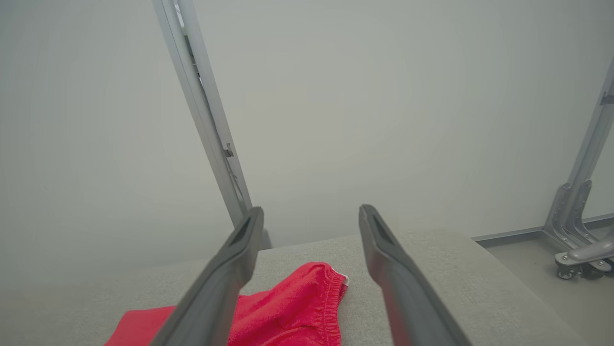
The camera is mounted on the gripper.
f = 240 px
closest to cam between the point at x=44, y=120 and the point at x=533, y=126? point at x=44, y=120
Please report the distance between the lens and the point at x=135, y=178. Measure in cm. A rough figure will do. 60
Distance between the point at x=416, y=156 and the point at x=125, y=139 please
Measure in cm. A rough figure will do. 73
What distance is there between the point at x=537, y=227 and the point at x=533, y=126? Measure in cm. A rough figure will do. 37
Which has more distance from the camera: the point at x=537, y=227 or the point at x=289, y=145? point at x=537, y=227
